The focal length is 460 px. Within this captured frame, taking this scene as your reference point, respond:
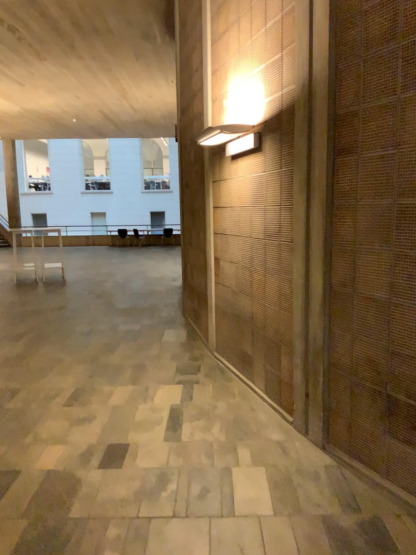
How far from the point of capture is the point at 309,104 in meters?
2.76

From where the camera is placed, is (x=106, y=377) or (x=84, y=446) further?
(x=106, y=377)

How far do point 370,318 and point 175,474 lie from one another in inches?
56.7

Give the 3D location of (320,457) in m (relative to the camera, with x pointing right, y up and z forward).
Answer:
(0.69, -1.13, 2.86)

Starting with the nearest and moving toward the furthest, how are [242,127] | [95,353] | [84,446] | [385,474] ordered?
[385,474] → [84,446] → [242,127] → [95,353]

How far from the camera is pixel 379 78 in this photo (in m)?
2.34

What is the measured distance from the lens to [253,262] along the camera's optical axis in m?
3.78

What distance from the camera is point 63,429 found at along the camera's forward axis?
329 centimetres

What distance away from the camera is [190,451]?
297 cm

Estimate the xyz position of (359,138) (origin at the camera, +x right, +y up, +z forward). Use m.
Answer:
(0.81, 0.74, 2.49)

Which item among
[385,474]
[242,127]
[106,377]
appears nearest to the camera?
[385,474]

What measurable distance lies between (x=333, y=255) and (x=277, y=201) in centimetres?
71

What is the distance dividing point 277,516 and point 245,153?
8.65 ft

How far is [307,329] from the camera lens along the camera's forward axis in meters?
2.98

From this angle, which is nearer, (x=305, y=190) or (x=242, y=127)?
(x=305, y=190)

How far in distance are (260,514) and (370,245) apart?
4.97 ft

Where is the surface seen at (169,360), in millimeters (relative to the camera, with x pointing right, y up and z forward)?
(-410, -863, 4738)

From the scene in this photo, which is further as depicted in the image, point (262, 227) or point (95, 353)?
point (95, 353)

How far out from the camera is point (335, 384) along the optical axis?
2812mm

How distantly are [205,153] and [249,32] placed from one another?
1.46 m

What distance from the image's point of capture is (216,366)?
459 centimetres

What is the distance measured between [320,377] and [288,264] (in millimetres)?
793

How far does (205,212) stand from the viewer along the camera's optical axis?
489 centimetres
